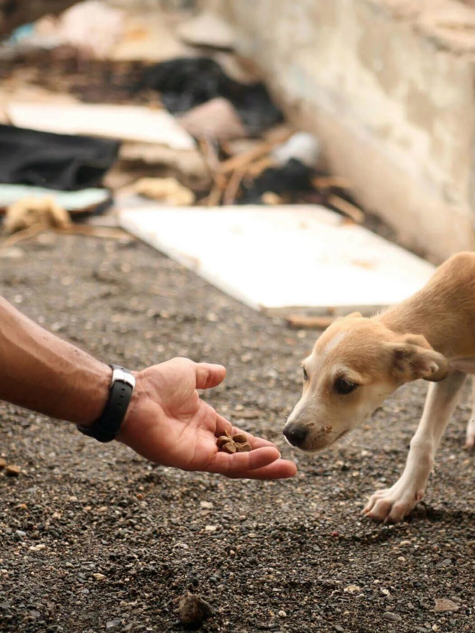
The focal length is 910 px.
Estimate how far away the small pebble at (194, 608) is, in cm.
248.2
